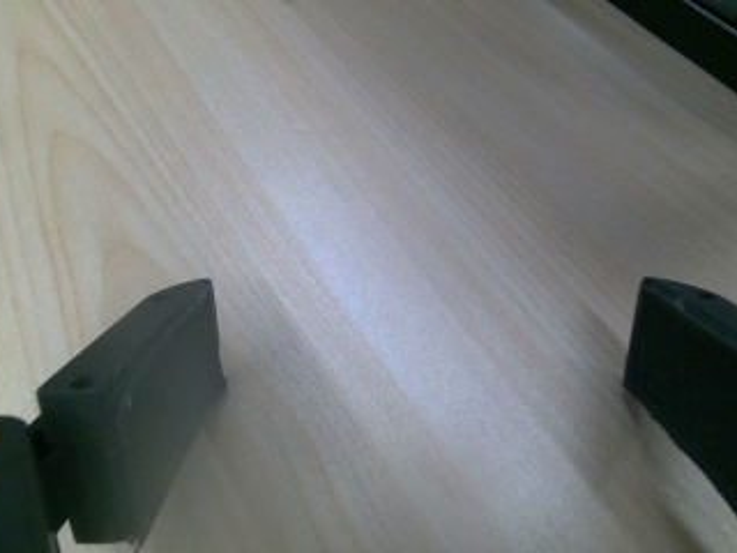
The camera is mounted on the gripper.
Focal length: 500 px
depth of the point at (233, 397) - 10.1cm
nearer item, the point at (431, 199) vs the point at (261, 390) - the point at (261, 390)
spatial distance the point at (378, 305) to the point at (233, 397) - 3.5cm
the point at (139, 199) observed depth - 12.5cm
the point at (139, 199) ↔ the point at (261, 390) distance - 6.0cm
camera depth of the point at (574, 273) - 11.1cm
